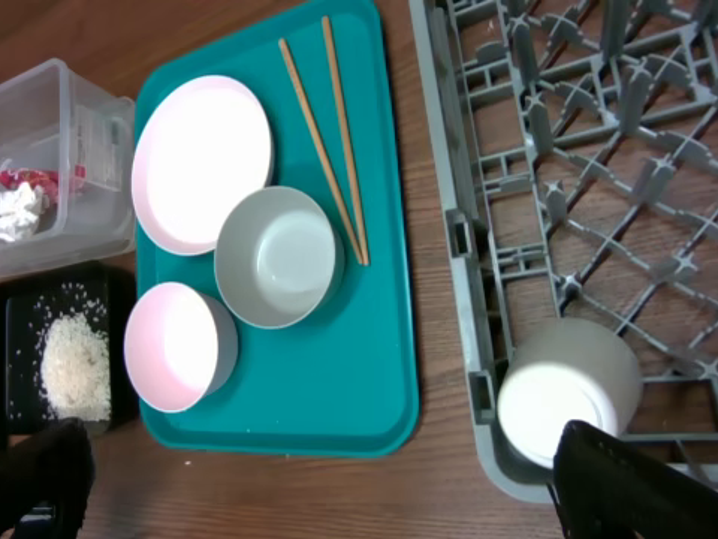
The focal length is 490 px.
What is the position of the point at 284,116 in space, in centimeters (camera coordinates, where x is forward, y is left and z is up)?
(46.6, 7.2, 14.9)

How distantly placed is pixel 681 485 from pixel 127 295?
537mm

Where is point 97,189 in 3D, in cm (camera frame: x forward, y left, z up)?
(48.0, 27.0, 8.3)

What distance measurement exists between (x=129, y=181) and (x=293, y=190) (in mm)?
230

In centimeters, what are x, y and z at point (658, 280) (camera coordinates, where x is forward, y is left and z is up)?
(32.2, -19.0, -0.7)

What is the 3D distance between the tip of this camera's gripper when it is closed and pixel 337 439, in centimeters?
33.9

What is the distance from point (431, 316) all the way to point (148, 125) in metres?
0.36

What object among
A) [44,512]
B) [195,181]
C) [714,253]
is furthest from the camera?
[195,181]

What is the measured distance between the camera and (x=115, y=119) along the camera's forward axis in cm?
51.4

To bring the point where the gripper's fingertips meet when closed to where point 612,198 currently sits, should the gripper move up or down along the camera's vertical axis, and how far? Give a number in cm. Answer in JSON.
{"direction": "up", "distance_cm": 8.4}

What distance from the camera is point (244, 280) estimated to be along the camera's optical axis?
441 millimetres

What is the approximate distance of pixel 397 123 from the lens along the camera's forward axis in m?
0.42

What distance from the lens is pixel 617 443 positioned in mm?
83

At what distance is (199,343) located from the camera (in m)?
0.48

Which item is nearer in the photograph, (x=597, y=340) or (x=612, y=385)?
(x=612, y=385)

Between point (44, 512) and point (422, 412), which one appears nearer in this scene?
point (44, 512)

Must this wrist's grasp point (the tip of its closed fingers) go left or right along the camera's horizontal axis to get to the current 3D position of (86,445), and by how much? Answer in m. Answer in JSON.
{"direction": "left", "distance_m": 0.045}

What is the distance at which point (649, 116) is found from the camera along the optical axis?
33.4 cm

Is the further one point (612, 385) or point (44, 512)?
point (612, 385)

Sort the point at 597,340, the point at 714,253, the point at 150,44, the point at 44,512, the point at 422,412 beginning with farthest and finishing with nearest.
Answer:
the point at 150,44, the point at 422,412, the point at 714,253, the point at 597,340, the point at 44,512

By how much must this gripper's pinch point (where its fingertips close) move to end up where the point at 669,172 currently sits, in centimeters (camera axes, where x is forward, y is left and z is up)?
(16.9, -16.9, 8.5)

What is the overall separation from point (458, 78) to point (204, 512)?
45.6 cm

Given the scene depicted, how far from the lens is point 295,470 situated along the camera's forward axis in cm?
43.2

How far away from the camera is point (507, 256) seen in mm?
367

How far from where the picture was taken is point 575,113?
0.36 meters

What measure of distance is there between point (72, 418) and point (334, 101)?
46.9cm

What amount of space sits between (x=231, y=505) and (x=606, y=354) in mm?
362
